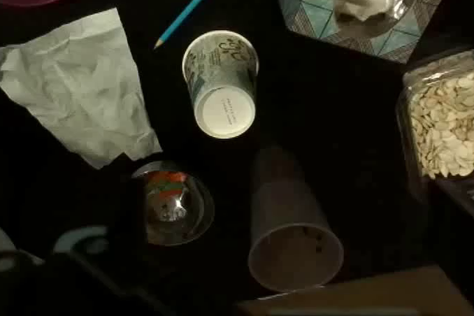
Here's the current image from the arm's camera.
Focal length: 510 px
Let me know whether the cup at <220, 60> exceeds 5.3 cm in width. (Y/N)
Y
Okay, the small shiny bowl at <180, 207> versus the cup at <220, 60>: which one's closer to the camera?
the cup
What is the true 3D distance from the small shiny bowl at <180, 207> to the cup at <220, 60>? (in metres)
Roughly 0.224 m in a straight line.
